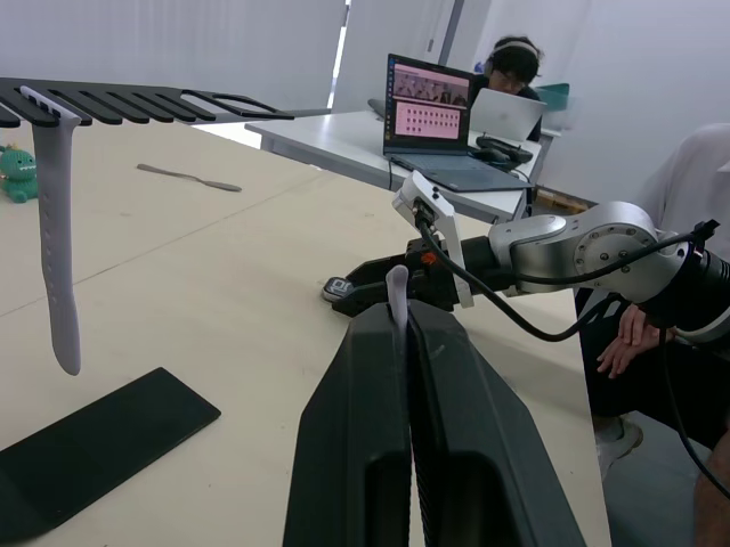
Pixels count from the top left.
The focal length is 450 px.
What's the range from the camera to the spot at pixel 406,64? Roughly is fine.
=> Approximately 108cm.
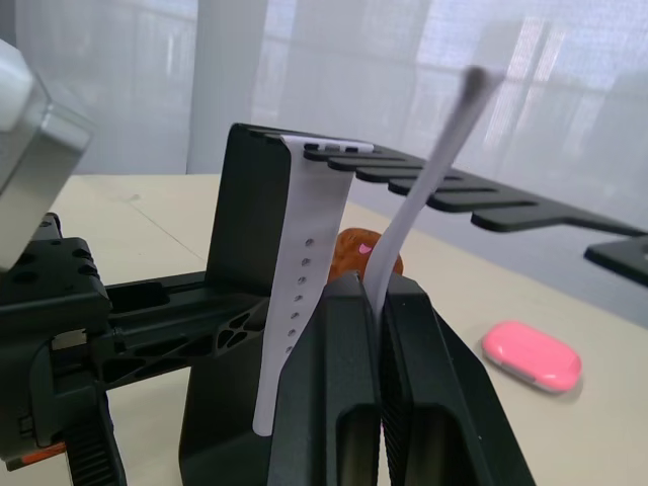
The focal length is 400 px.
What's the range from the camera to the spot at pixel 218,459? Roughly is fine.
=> Approximately 18cm.
